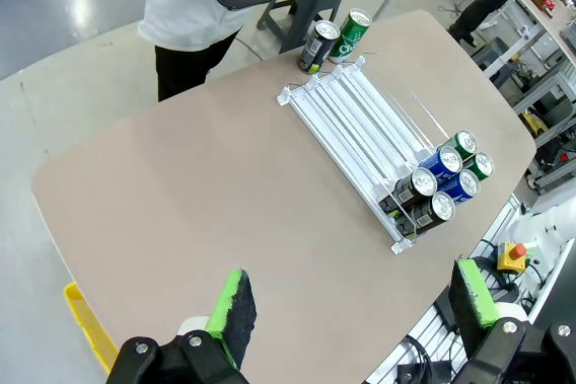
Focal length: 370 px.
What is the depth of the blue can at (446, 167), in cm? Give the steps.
Real size ≈ 5.3 cm
Edge pixels: (433, 154), (454, 175)
Size in the image = √((454 − 433)² + (175 − 154)²) = 30 px
Depth = focal length × real size / size in the image = 370 × 5.3 / 30 = 65.4 cm
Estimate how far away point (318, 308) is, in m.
0.568
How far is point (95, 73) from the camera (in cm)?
146.8
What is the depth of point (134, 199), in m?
0.520
